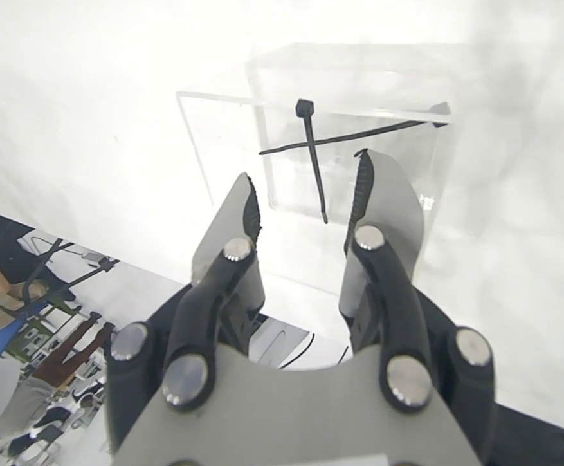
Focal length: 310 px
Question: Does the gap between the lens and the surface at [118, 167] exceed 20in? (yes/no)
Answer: No

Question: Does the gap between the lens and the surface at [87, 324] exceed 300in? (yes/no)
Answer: No

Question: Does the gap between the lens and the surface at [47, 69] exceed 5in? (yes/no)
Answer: Yes

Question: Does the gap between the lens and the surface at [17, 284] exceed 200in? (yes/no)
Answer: No

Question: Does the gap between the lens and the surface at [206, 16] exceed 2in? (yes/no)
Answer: Yes

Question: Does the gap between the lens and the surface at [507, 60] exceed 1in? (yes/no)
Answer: Yes

